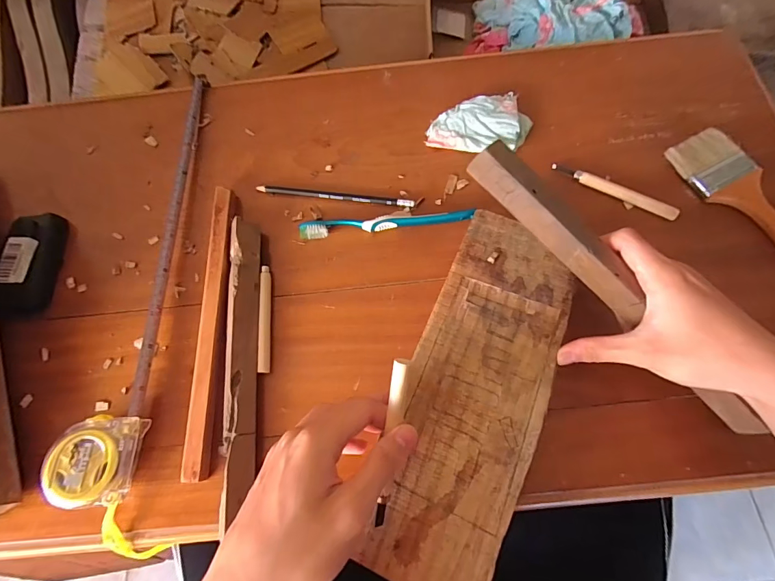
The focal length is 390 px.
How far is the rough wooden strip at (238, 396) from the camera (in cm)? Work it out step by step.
Opposite edges: (238, 216), (228, 528)
Actual size parallel to the image plane ≈ 29.0 cm
Apparent size = √((238 − 228)² + (528 − 216)²) = 312 px
Depth = focal length × actual size ÷ apparent size = 390 × 29.0 ÷ 312 = 36.2 cm
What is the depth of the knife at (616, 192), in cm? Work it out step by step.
Opposite edges: (551, 165), (678, 216)
Actual size parallel to the image plane ≈ 14.3 cm
Apparent size = √((678 − 551)² + (216 − 165)²) = 137 px
Depth = focal length × actual size ÷ apparent size = 390 × 14.3 ÷ 137 = 40.7 cm
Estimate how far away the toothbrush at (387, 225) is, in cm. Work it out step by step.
Opposite edges: (298, 231), (474, 212)
Actual size parallel to the image plane ≈ 18.4 cm
Apparent size = √((474 − 298)² + (231 − 212)²) = 177 px
Depth = focal length × actual size ÷ apparent size = 390 × 18.4 ÷ 177 = 40.5 cm
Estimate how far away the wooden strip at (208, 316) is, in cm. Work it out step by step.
Opposite edges: (229, 189), (193, 482)
Actual size parallel to the image plane ≈ 28.3 cm
Apparent size = √((229 − 193)² + (482 − 189)²) = 295 px
Depth = focal length × actual size ÷ apparent size = 390 × 28.3 ÷ 295 = 37.4 cm
